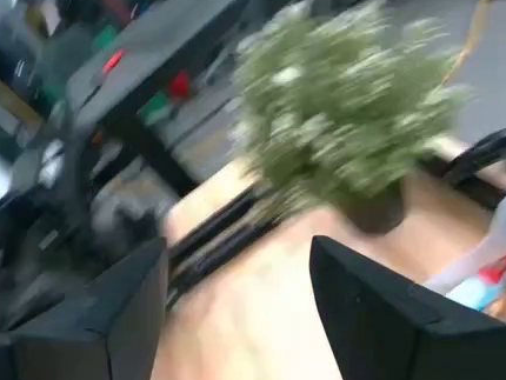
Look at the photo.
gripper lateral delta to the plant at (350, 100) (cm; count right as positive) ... +8.8
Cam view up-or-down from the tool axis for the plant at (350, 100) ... up
